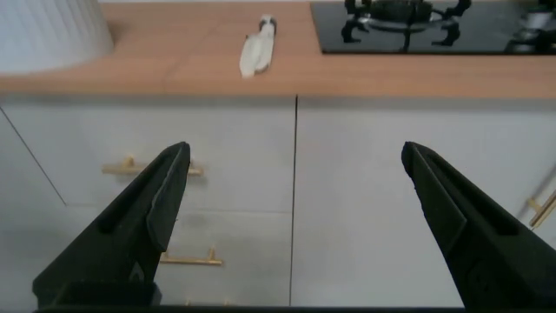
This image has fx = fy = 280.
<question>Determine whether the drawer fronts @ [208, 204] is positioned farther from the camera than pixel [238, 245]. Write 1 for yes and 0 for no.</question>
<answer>0</answer>
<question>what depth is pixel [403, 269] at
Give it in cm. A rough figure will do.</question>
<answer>66</answer>
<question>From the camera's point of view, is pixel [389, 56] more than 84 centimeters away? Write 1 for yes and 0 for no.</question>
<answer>0</answer>
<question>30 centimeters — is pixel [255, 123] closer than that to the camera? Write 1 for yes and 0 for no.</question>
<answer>0</answer>
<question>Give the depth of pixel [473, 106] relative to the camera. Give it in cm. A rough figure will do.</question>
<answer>38</answer>
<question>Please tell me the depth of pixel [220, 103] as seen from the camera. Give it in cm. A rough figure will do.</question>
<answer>39</answer>
